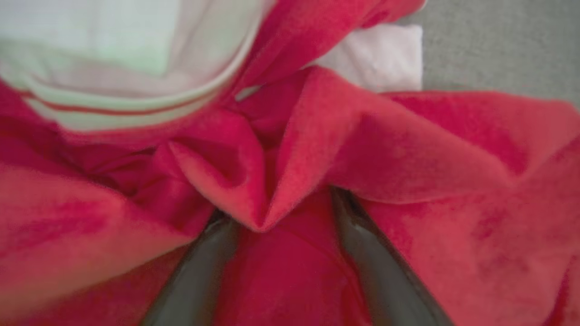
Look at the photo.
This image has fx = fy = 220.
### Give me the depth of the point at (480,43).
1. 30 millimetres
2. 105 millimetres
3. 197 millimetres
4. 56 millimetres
2

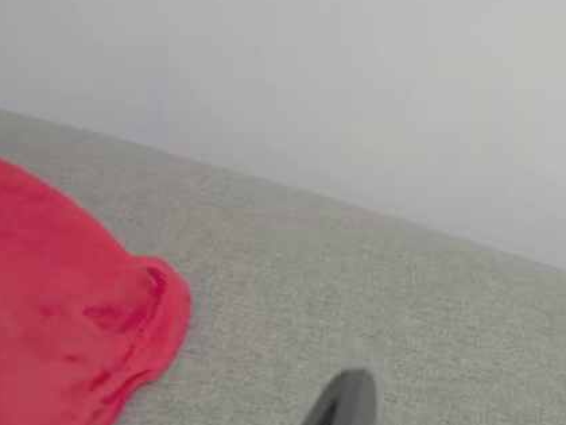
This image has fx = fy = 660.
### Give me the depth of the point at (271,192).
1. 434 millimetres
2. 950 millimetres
1

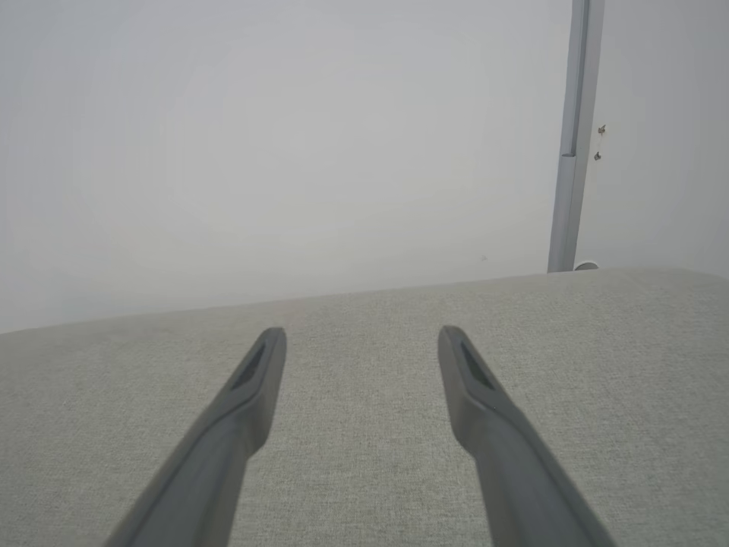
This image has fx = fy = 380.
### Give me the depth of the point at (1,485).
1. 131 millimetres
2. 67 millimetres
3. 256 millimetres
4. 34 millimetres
3

